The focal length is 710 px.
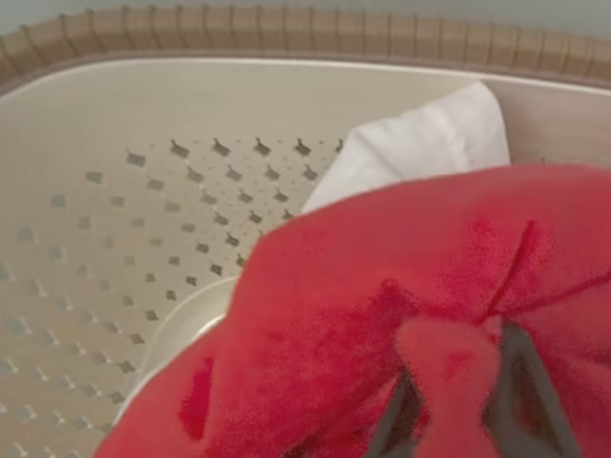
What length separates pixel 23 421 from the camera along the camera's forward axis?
256 millimetres

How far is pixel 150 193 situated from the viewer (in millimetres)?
265

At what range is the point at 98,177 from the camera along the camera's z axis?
0.823ft

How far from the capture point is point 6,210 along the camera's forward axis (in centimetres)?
23.9

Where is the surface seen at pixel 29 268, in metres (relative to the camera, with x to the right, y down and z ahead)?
(-0.085, 0.014, 0.253)

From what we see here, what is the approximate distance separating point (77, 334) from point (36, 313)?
0.020 metres

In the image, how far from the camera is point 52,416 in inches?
10.48

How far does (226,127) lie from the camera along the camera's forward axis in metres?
0.237

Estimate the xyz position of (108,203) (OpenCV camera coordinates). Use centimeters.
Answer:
(-6.3, -0.7, 26.2)

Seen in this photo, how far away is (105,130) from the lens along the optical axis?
0.237 m

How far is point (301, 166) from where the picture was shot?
0.247 meters

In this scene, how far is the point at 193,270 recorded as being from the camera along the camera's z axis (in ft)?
1.002

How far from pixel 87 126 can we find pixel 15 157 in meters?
0.021

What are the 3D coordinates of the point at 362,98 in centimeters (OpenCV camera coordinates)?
(1.7, -3.7, 21.1)
